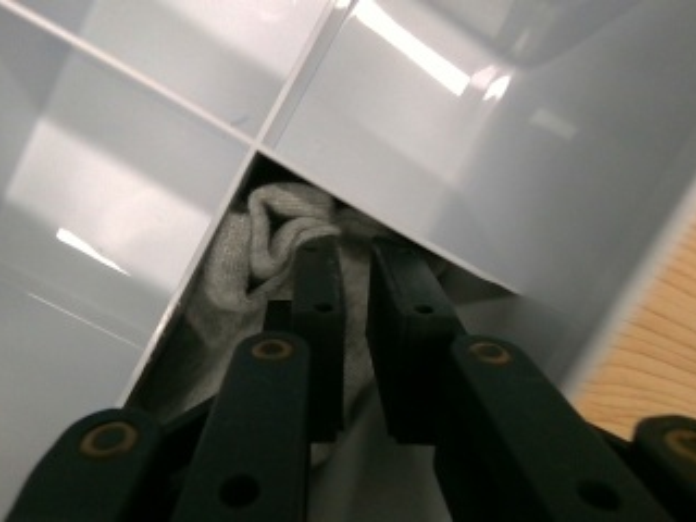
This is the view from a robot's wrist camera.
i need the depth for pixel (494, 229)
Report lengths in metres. 0.118
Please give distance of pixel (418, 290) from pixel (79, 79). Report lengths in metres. 0.112
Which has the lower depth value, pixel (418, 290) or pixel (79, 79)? pixel (418, 290)
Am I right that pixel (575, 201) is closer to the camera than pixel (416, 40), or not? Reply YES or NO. YES.
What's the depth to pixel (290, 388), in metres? 0.060
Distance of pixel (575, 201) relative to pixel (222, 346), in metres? 0.089
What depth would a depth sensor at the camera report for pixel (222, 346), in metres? 0.122
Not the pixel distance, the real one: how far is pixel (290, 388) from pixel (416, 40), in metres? 0.115
